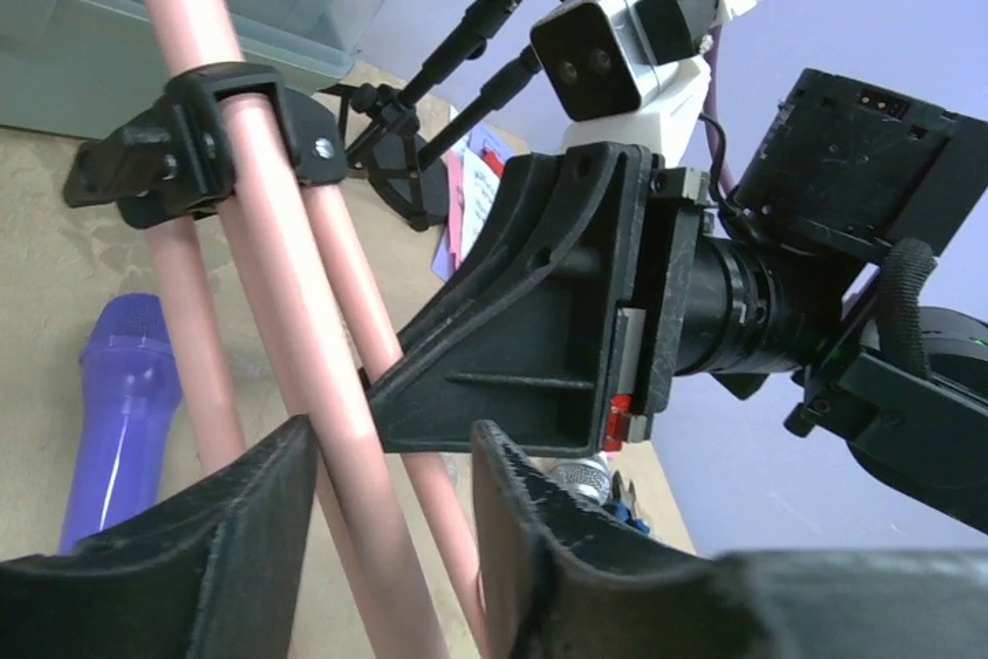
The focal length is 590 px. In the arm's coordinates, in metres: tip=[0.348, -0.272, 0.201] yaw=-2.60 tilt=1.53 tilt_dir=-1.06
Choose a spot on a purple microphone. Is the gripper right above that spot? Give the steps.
Purple microphone: at (131, 387)
Spot straight below the gripper: (132, 591)
Offset right in the image ≈ -0.037 m
Offset up in the image ≈ 0.069 m
Image right, in the arm's axes = (cos(yaw), sin(yaw)) = (cos(-2.60), sin(-2.60)) = (-0.857, -0.516)
Image up, in the arm's axes = (-sin(yaw), cos(yaw)) = (0.516, -0.857)
Move = offset right × image right + offset up × image up = -0.037 × (-0.857, -0.516) + 0.069 × (0.516, -0.857) = (0.067, -0.040) m
Target = tip + move = (0.348, -0.272) + (0.067, -0.040) = (0.415, -0.312) m
Distance to move = √(0.067² + (-0.040)²) = 0.078 m
Lined up (within 0.02 m)? 0.078 ≥ 0.02, so no
